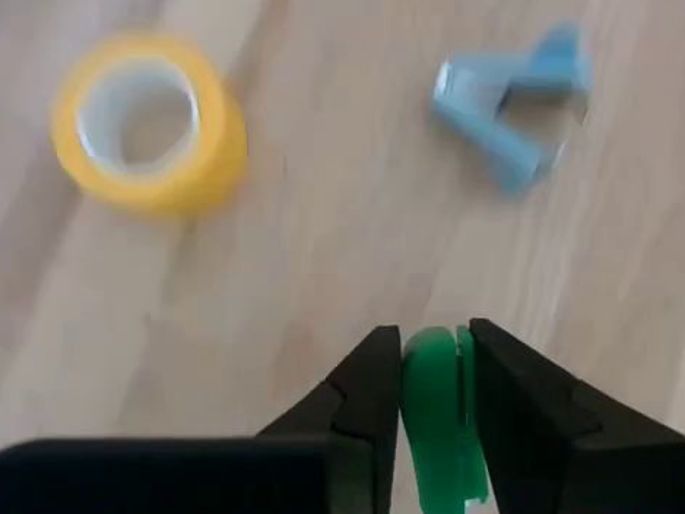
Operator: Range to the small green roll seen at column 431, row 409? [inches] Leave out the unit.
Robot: 3.6
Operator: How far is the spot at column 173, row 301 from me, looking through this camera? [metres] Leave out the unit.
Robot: 0.183
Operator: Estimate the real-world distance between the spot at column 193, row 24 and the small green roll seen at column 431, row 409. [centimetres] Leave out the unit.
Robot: 18.3
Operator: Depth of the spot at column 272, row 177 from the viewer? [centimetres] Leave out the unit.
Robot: 18.6
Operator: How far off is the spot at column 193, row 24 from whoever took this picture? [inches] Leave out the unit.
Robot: 7.9
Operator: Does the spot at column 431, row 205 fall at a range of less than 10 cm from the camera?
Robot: No
